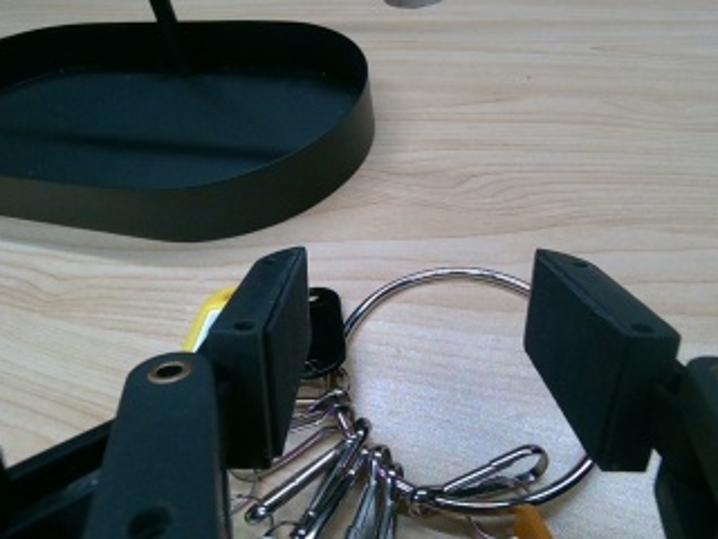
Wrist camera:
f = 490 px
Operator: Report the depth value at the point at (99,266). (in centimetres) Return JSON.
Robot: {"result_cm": 21.3}
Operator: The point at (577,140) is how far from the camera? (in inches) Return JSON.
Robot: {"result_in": 8.9}
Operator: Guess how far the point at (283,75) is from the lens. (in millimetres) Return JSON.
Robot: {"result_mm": 304}
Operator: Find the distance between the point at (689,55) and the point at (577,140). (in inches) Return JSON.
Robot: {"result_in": 4.3}
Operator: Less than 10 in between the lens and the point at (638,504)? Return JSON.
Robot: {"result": true}
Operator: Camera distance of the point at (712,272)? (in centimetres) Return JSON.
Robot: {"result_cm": 16.5}
